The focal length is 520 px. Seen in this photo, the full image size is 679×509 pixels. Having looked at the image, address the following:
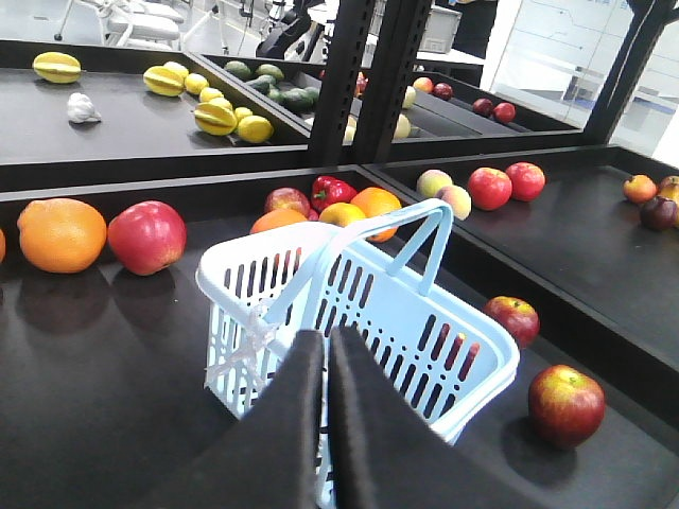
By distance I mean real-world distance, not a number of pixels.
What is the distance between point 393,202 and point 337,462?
2.687 ft

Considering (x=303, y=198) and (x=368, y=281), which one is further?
(x=303, y=198)

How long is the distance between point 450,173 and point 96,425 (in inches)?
37.10

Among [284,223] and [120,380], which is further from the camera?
[284,223]

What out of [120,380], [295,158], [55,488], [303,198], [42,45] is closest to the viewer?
[55,488]

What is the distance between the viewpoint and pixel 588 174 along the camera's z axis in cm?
160.4

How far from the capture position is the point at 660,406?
663mm

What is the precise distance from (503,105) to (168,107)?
1220 mm

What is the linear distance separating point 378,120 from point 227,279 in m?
0.549

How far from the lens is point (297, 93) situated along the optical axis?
1.518 metres

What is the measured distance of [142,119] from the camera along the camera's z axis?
3.926 ft

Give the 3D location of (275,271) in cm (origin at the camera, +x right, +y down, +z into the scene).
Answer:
(-6.2, 5.3, 67.7)

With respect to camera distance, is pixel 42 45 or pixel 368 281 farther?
pixel 42 45

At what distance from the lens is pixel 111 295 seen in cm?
65.2

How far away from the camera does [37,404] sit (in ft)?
1.617

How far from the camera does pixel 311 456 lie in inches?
2.76

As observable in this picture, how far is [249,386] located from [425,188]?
29.14 inches

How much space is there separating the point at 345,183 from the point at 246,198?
0.188 metres

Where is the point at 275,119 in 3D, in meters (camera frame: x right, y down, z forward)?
(-0.112, -0.262, 1.223)

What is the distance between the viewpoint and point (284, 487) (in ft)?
0.197

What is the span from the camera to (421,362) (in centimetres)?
54.6

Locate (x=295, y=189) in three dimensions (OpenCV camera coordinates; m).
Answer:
(-0.047, -0.070, 0.874)

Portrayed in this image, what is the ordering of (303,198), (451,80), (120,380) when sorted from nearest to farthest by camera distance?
(120,380) → (303,198) → (451,80)
